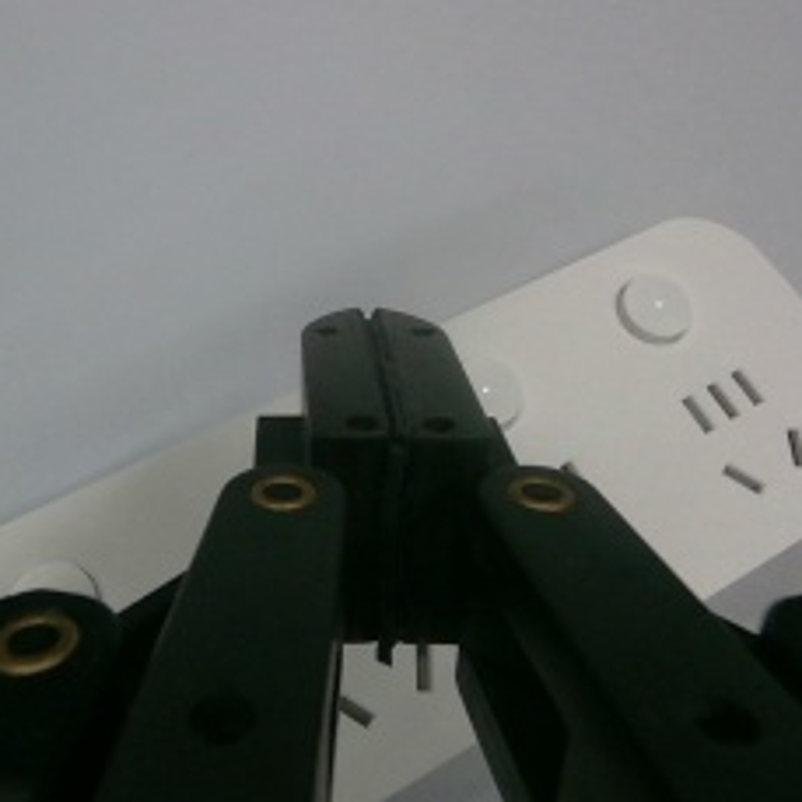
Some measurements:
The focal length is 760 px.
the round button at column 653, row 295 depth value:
15.0 centimeters
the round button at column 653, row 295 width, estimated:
1.4 centimeters
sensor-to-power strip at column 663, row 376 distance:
14.6 centimeters
